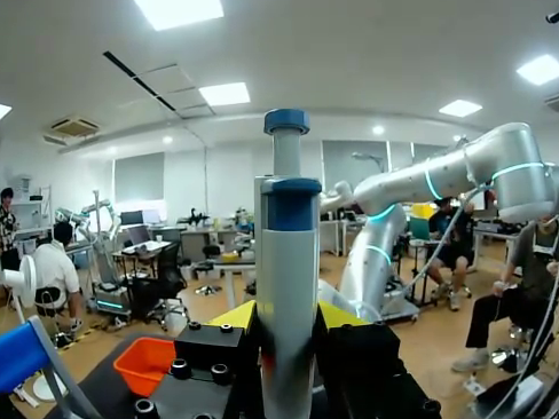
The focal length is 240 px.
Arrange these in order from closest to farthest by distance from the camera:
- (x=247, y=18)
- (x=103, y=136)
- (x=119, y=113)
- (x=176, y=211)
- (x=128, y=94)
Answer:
(x=247, y=18) → (x=128, y=94) → (x=119, y=113) → (x=103, y=136) → (x=176, y=211)

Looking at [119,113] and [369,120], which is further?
[369,120]

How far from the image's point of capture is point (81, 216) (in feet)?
6.834

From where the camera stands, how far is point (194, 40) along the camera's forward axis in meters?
1.690

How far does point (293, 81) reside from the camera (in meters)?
2.722

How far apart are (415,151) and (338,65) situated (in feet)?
13.418

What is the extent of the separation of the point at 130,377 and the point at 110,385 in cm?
12.0

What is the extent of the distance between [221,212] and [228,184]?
0.612 metres

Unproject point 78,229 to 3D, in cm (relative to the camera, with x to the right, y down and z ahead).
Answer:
(-222.1, 21.2, 199.9)

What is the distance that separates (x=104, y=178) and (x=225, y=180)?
336.4 centimetres

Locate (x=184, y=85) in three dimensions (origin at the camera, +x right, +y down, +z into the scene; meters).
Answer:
(-1.150, -1.506, 2.515)

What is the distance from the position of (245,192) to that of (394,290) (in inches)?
150.60

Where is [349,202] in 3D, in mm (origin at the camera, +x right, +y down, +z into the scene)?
(487, -52, 1638)

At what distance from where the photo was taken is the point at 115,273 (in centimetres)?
240.1

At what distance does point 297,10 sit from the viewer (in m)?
1.423

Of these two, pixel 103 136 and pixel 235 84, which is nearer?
pixel 235 84

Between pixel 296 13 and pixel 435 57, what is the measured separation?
1555 mm

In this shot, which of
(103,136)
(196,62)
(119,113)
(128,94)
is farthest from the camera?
(103,136)

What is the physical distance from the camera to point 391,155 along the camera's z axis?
5352 mm

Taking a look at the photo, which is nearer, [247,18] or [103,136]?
[247,18]

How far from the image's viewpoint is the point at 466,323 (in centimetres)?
159.6

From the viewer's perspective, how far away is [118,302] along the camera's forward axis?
6.710 feet

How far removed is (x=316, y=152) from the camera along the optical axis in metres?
5.250
